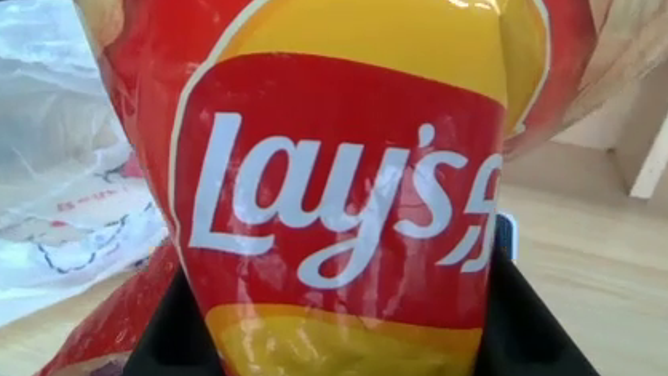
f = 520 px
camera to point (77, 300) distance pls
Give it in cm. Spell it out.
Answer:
Thirty-four centimetres.
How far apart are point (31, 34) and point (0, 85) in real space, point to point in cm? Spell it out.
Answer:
Six centimetres.
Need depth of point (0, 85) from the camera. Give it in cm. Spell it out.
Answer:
Forty-six centimetres.
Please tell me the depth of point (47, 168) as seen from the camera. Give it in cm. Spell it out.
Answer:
Forty-nine centimetres.
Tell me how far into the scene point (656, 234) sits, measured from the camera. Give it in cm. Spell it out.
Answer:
Forty-seven centimetres.
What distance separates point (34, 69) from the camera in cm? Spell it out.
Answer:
Forty-six centimetres.
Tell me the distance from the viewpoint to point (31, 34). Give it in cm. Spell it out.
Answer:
Forty-three centimetres.
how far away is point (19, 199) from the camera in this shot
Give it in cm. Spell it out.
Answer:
Forty-four centimetres.
